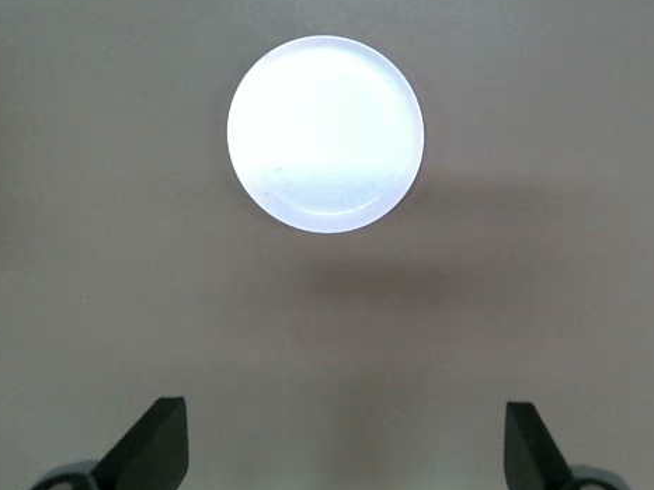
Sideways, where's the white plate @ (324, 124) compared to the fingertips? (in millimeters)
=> Looks like 45 millimeters to the left.
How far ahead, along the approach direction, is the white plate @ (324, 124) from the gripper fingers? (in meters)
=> Roughly 0.372 meters ahead of the tips.
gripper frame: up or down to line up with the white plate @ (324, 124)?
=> It's up in the gripper's frame.
